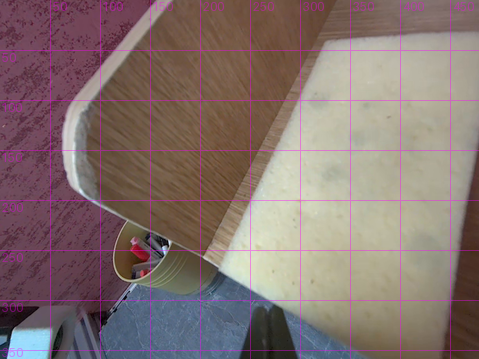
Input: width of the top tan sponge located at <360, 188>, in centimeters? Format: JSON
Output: {"estimate_cm": 7}
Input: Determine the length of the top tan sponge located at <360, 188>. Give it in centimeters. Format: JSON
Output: {"estimate_cm": 12}
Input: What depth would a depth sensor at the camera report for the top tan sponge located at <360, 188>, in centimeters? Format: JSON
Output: {"estimate_cm": 9}
